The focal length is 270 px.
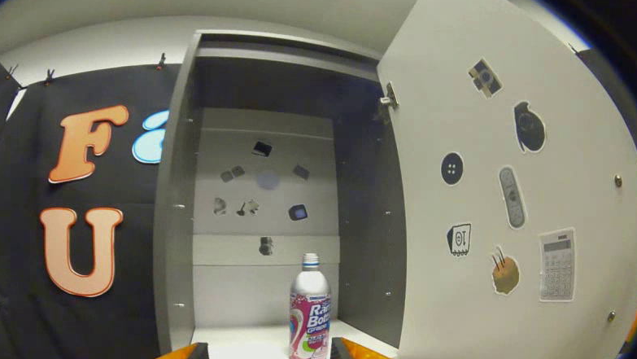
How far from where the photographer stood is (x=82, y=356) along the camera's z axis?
13.08 inches

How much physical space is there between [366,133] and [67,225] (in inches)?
31.98

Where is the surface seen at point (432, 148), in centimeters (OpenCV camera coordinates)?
(16.3, -5.5, 34.6)

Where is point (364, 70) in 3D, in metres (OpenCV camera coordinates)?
(0.104, -0.259, 0.497)

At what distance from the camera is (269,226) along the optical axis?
0.570 meters

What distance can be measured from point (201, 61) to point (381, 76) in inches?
13.43

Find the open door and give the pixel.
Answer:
(514, 207)

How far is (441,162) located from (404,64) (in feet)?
0.714

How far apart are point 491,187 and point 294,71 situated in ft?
1.314

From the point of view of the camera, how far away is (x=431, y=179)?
344mm

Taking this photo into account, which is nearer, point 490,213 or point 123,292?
point 490,213

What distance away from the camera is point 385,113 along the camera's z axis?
472 mm

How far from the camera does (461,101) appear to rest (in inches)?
11.46

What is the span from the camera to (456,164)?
11.84 inches

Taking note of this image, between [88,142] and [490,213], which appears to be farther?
[88,142]

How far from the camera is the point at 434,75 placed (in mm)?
338

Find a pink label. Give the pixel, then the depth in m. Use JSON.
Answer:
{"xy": [310, 310], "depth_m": 0.317}

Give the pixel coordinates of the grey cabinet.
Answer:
[174,199]

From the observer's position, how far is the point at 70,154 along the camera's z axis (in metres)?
0.517

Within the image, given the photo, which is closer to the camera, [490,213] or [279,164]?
[490,213]
